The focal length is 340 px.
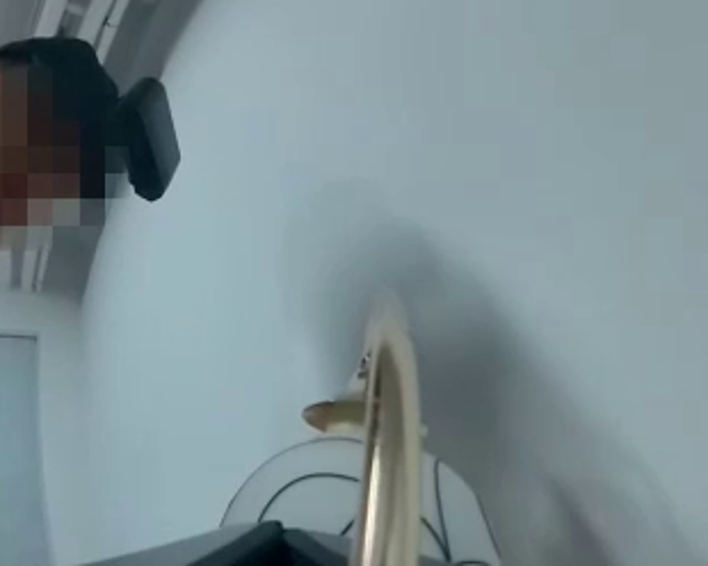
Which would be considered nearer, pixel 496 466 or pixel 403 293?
pixel 496 466

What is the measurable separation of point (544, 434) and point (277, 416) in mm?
378

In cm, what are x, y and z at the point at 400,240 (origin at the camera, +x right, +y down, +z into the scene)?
(5.6, -5.1, 42.5)

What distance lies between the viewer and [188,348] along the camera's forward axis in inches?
29.29

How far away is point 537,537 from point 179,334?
82.8 centimetres

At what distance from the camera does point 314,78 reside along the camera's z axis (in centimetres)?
59.5

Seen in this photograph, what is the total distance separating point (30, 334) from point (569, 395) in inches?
113.15

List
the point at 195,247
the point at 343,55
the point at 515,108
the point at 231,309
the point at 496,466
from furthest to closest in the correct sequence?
the point at 195,247 > the point at 231,309 > the point at 343,55 > the point at 515,108 > the point at 496,466

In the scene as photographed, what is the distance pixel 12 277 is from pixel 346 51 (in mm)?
2799

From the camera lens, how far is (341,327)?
0.46 meters

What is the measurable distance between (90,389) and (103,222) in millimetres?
1020

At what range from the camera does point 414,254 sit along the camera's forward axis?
0.41m

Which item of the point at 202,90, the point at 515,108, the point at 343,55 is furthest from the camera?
the point at 202,90

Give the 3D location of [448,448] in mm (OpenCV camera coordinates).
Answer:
(104, 167, 332)

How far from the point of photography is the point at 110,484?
113.4 centimetres

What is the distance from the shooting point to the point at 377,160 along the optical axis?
470mm

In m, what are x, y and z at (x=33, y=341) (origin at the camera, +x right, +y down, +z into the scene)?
(-2.241, 0.307, 1.774)

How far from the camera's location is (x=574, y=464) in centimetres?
25.7

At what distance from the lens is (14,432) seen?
4.488 ft

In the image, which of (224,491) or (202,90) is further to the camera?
(202,90)

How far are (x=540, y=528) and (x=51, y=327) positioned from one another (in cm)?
288.1

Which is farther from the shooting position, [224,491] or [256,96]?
[256,96]

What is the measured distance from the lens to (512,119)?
35.7 cm
